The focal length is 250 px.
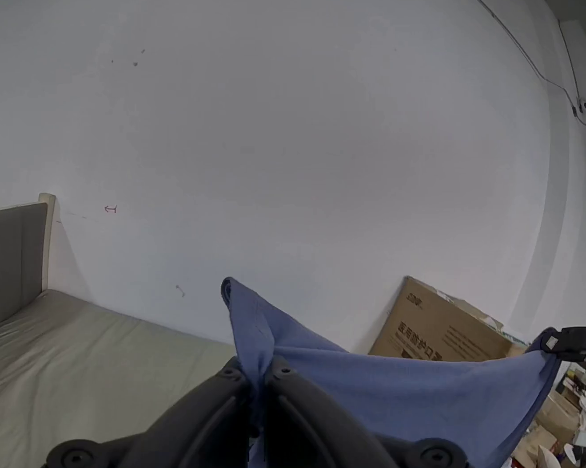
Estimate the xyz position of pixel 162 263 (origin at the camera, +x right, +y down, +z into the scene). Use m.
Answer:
(-0.466, 0.103, 0.818)

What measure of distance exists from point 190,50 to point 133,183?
535mm

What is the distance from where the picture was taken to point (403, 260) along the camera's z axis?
1.086m

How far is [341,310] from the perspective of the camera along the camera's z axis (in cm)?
104.4

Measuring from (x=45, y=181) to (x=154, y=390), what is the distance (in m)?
0.875

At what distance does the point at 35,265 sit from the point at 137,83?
0.771m

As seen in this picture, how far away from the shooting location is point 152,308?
83.2 centimetres

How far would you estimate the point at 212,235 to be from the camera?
85.1 centimetres

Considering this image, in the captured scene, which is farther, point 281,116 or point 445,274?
point 445,274

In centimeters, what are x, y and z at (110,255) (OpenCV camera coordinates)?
(-66.5, 6.8, 75.9)

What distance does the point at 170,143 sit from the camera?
75.9 centimetres

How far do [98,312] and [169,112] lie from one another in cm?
78.6

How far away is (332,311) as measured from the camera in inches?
40.68

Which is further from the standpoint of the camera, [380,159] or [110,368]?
[380,159]

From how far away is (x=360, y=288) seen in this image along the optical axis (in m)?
1.050

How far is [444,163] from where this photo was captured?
105.6cm

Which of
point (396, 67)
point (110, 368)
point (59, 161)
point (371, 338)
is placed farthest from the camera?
point (371, 338)

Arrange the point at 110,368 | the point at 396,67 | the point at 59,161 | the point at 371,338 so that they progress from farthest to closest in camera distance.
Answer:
the point at 371,338, the point at 396,67, the point at 59,161, the point at 110,368

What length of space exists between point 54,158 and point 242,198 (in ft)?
2.499

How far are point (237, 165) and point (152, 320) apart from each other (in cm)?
67.4

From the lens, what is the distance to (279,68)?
2.652 ft

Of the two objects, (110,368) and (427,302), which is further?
(427,302)

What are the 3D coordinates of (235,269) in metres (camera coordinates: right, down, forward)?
(-0.207, 0.130, 0.894)
